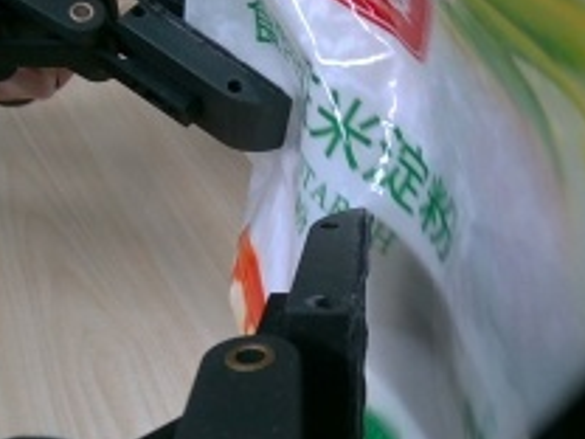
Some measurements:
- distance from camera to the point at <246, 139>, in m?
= 0.148
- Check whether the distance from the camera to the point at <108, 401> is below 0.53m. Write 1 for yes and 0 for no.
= 1
